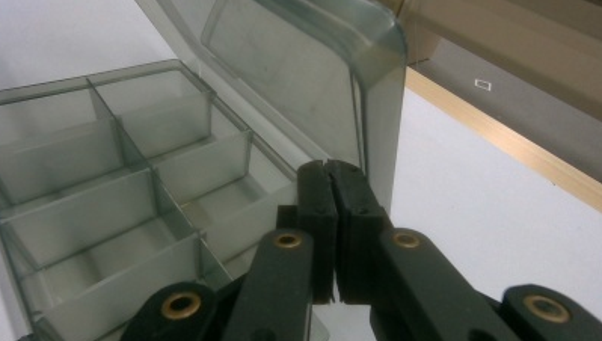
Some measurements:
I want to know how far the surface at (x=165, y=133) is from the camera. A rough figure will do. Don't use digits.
twenty-two centimetres
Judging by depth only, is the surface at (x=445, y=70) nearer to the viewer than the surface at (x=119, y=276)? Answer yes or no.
no
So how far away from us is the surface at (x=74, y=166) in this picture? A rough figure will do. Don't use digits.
nineteen centimetres
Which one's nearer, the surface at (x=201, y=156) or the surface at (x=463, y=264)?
the surface at (x=201, y=156)
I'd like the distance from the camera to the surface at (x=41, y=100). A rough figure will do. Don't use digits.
twenty centimetres
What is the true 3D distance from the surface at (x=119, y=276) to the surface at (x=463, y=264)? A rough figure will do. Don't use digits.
twenty centimetres
